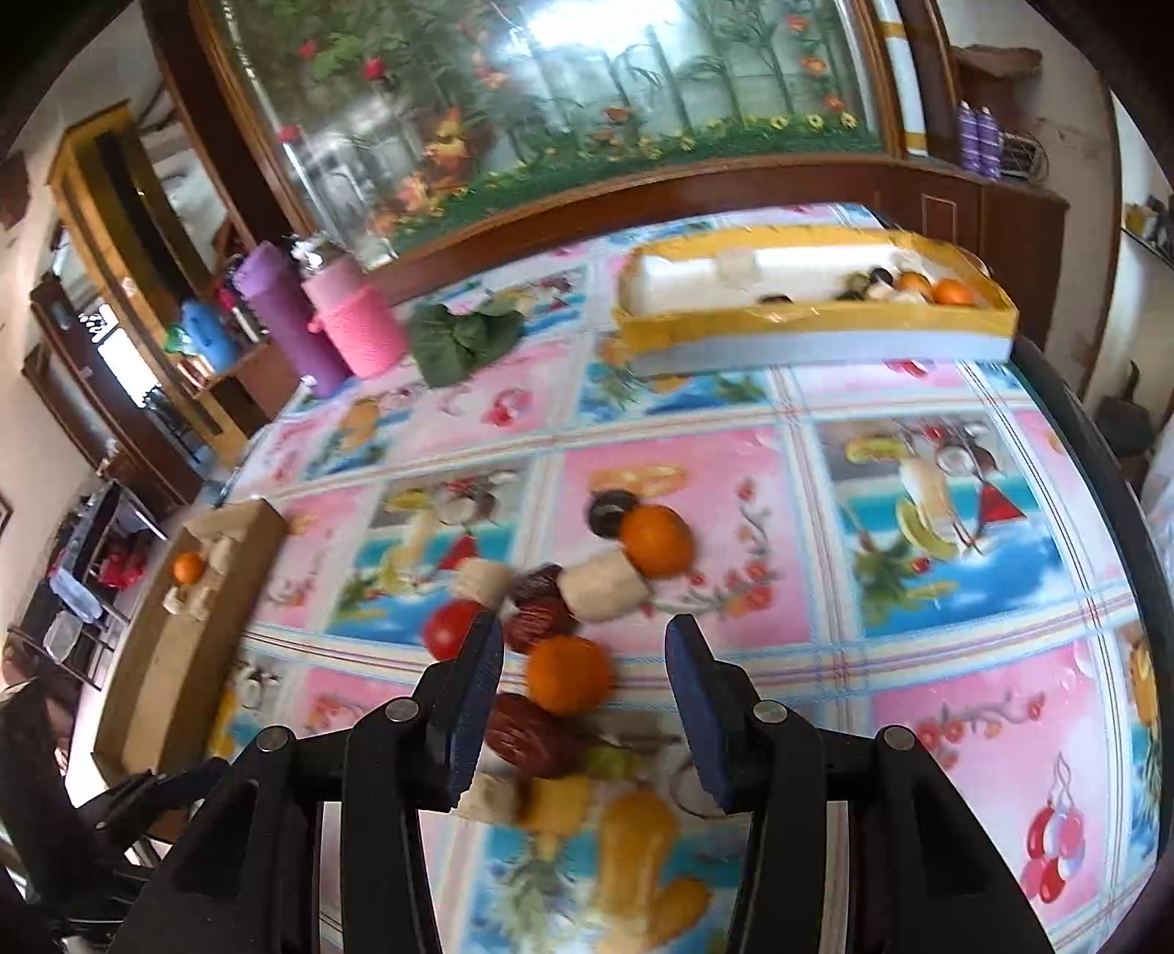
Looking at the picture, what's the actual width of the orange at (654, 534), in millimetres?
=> Roughly 28mm.
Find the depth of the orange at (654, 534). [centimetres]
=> Around 18.4cm.
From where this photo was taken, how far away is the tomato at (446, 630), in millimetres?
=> Maybe 187mm.
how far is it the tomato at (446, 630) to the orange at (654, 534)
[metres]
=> approx 0.099m
